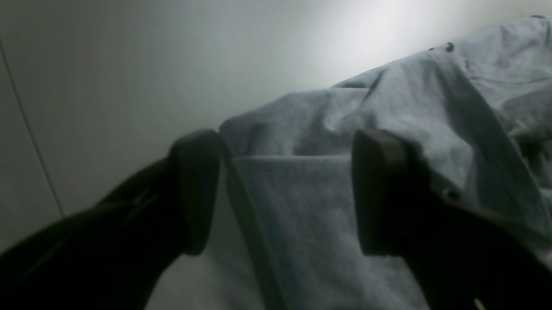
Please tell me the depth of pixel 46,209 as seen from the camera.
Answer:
Roughly 7.0 inches
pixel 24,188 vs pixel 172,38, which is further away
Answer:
Pixel 172,38
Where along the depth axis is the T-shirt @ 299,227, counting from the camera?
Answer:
Roughly 7.9 inches
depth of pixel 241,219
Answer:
Roughly 8.1 inches
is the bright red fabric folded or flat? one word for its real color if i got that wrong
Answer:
Gray
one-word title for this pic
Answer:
Fabric
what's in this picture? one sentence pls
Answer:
A gray piece of cloth, possibly a garment, lies partly folded on a pale smooth surface, with two dark gripper fingers reaching in from the bottom.
